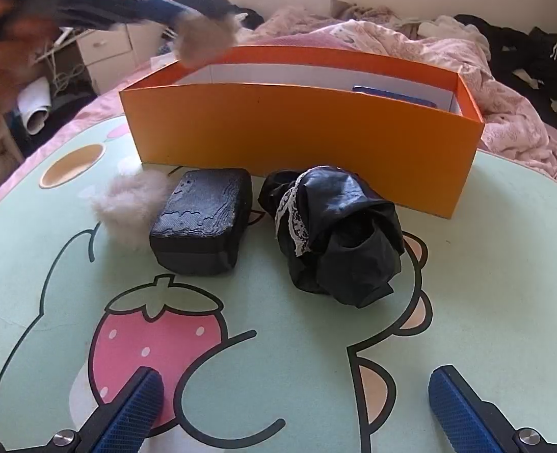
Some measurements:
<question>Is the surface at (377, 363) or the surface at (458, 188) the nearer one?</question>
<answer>The surface at (377, 363).</answer>
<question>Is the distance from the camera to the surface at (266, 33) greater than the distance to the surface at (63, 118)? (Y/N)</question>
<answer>N.</answer>
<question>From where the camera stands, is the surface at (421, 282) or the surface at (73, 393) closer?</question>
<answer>The surface at (73, 393).</answer>
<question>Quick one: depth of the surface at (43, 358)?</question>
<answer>Around 11.6 cm.</answer>
